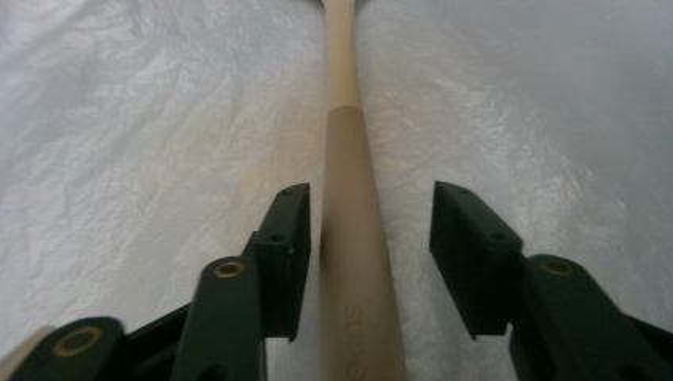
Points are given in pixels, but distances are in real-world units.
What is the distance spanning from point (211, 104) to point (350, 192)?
0.123m

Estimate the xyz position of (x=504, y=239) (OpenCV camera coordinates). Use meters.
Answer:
(0.035, 0.010, 0.072)

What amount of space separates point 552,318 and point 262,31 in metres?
0.222

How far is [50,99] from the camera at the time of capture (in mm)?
198

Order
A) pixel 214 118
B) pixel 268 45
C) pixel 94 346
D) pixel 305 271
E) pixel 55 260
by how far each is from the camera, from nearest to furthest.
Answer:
1. pixel 94 346
2. pixel 305 271
3. pixel 55 260
4. pixel 214 118
5. pixel 268 45

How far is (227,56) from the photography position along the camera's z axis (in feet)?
0.690

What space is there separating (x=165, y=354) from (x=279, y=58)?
18.4cm

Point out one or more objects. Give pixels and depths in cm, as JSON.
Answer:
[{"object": "beige handle", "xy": [350, 239], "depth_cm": 9.1}]

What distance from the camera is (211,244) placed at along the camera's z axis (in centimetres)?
14.7

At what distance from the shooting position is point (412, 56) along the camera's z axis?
0.203 m

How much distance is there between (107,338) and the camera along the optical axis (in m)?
0.055

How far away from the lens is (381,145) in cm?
17.7

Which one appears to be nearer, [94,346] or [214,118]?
[94,346]

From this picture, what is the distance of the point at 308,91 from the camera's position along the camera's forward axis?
0.643 ft

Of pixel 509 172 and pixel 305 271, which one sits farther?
pixel 509 172

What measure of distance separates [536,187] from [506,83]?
64mm

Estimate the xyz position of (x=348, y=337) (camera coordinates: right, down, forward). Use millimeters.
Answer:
(3, 32, 74)

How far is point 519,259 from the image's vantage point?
7.0cm
